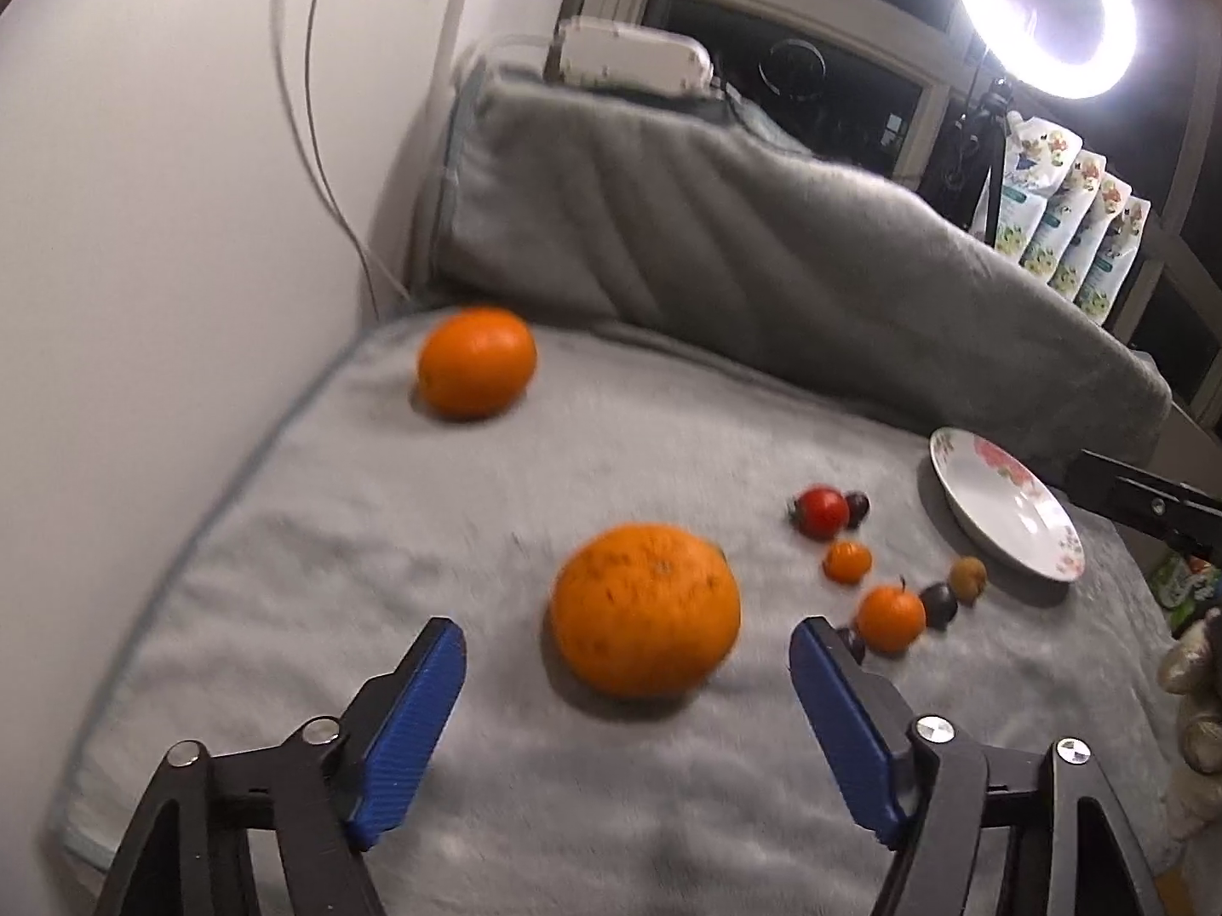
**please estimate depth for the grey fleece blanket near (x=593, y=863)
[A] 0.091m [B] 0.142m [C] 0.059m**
B

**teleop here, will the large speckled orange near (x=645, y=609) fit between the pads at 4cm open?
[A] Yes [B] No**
B

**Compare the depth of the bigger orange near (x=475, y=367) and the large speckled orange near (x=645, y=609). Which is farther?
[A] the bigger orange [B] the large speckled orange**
A

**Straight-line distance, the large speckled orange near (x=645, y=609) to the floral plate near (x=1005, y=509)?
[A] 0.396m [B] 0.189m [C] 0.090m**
A

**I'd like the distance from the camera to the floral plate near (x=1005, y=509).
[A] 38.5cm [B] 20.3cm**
A

